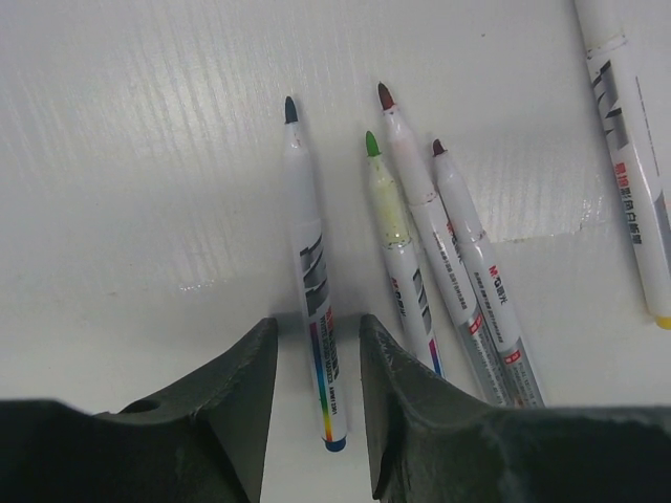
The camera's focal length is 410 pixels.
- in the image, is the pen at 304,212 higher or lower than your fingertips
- Higher.
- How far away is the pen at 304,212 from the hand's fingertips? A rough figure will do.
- Roughly 4 cm.
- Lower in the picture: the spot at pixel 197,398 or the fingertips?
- The spot at pixel 197,398.
